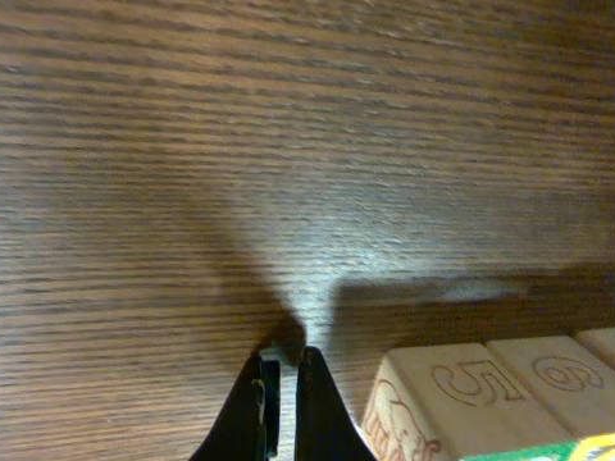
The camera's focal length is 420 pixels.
* **camera-to-point at (591, 316) distance:** 13 centimetres
* **the point at (196, 167) distance to camera:** 7 centimetres
* **the point at (607, 154) depth:** 10 centimetres
* **the point at (445, 323) camera distance:** 11 centimetres
* **depth to the point at (569, 108):** 9 centimetres
* **the point at (569, 108) to the point at (591, 316) dist:** 7 centimetres
* **estimated depth of the point at (115, 124):** 7 centimetres
